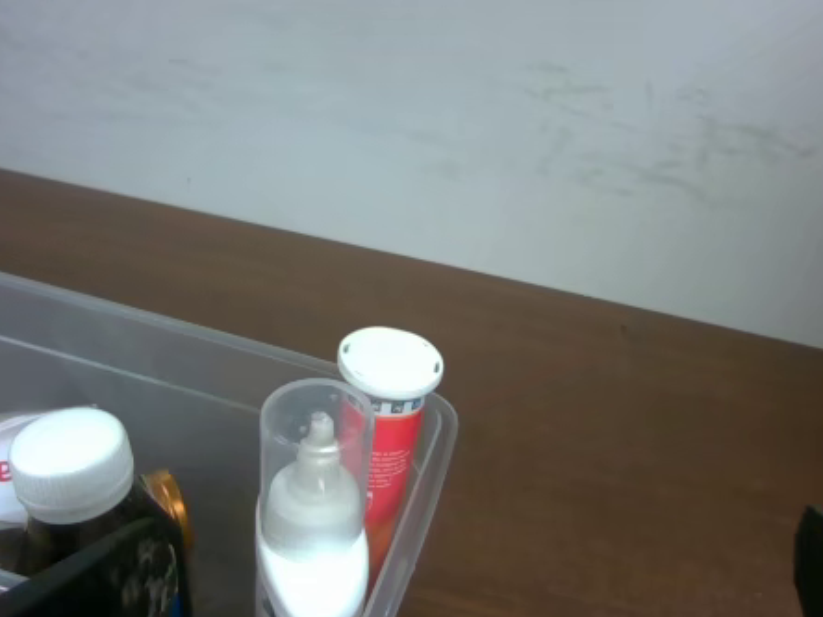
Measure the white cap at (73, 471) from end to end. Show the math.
Physical size ≈ 3.4 cm
Edge pixels: (54, 414), (89, 518)
Size in pixels = √((89 - 54)² + (518 - 414)²) = 110 px
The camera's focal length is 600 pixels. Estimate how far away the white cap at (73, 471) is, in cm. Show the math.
Distance from the camera = focal length · physical size / size in pixels = 600 · 3.4 / 110 = 18.5 cm
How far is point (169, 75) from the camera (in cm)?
57.2
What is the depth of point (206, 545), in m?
0.287
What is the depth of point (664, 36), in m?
0.514
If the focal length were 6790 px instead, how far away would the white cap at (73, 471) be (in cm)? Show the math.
Distance from the camera = focal length · physical size / size in pixels = 6790 · 3.4 / 110 = 209.9 cm
